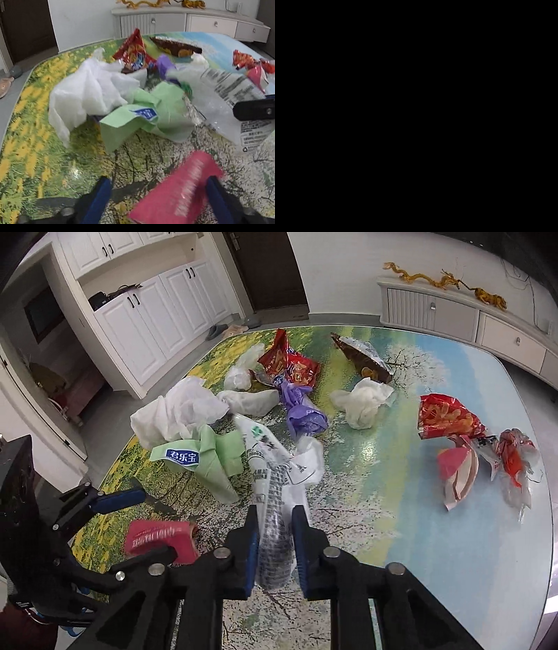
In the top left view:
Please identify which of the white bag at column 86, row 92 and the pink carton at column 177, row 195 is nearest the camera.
The pink carton.
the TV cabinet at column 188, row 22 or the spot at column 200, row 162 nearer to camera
The spot at column 200, row 162.
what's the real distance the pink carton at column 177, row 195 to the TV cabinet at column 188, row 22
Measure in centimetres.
157.9cm.
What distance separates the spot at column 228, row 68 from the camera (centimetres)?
27.7cm.
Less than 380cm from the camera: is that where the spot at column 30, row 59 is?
Yes.
